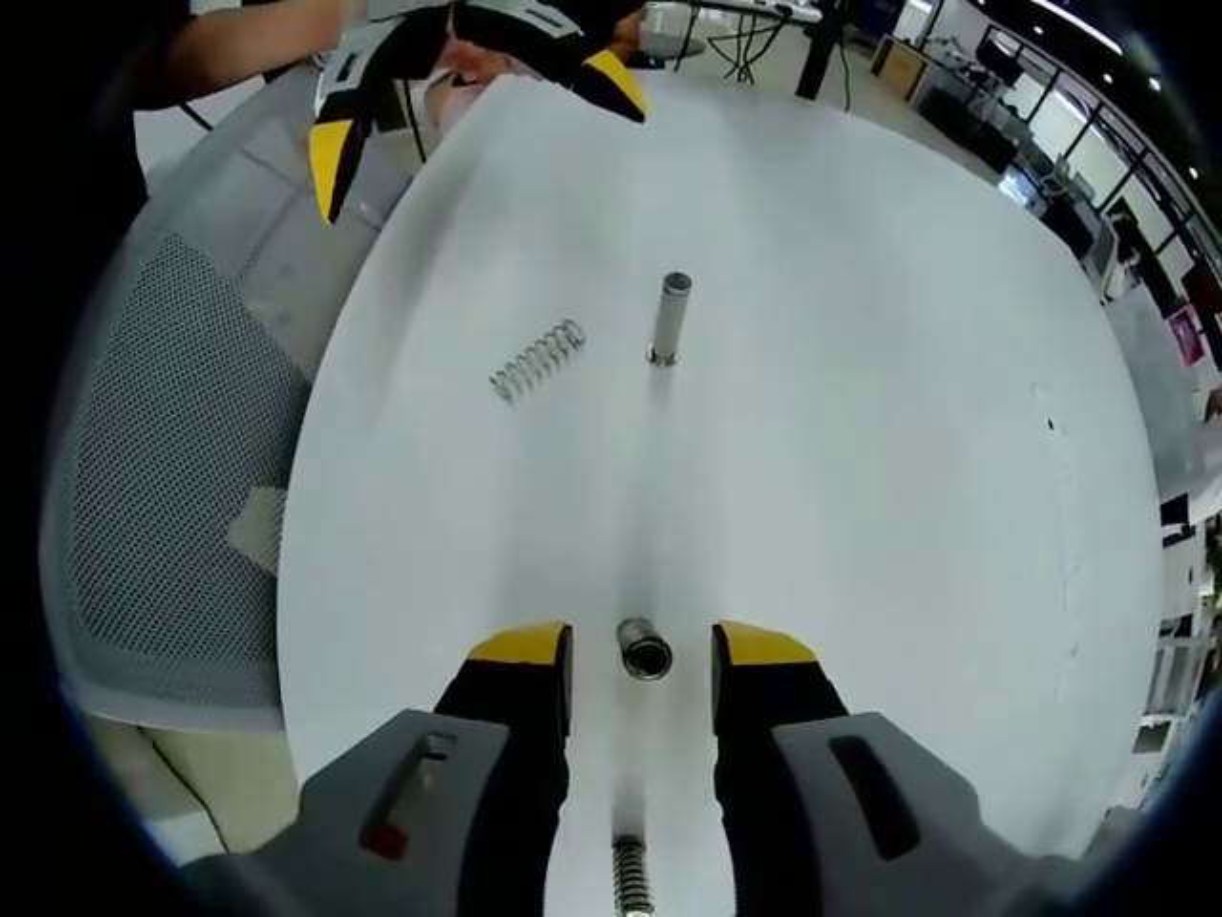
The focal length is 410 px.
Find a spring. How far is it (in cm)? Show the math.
Location: (562, 342)
Endpoints: (497, 393), (580, 328)
Apparent size = √((580 - 497)² + (393 - 328)²) = 105 px
Real size ≈ 5.5 cm
Distance from the camera = focal length · real size / apparent size = 410 · 5.5 / 105 = 21.5 cm
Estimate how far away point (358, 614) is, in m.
0.153
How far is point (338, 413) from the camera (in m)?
0.186
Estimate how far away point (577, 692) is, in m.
0.151
